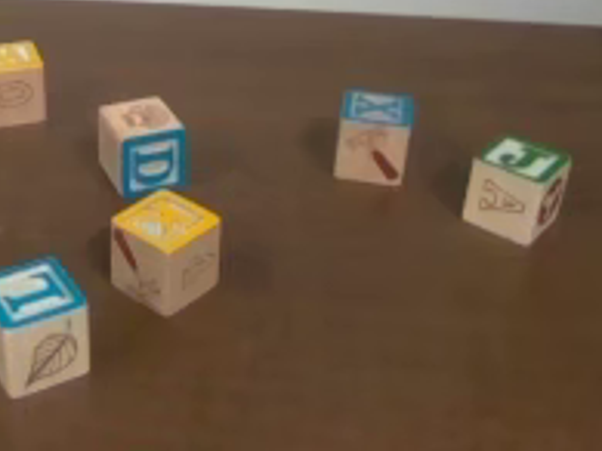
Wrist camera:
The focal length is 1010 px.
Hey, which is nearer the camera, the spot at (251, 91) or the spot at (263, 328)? the spot at (263, 328)
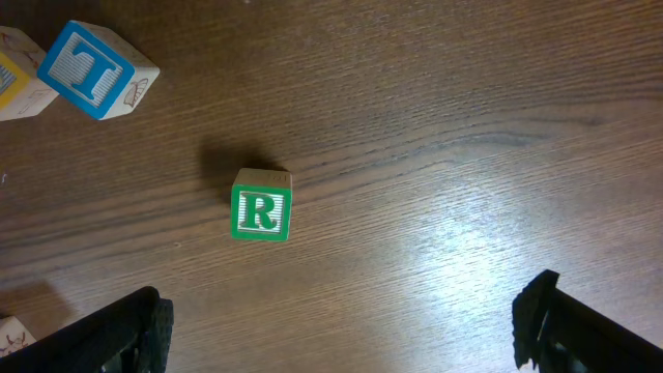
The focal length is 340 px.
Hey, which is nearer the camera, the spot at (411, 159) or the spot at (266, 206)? the spot at (266, 206)
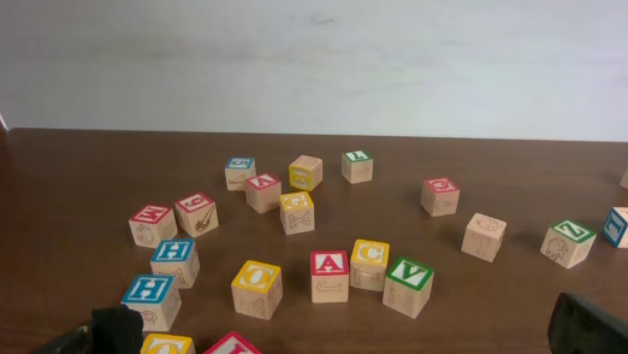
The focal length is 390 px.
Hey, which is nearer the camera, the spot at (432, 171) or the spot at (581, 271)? the spot at (581, 271)
